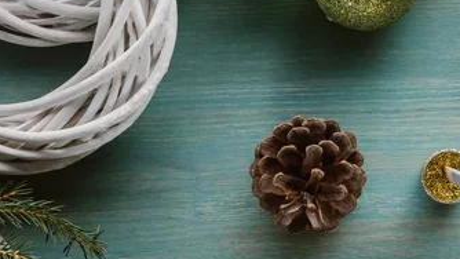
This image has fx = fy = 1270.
Input: narrower than 10 centimeters, the pine cone at pixel (309, 174)?
Output: yes
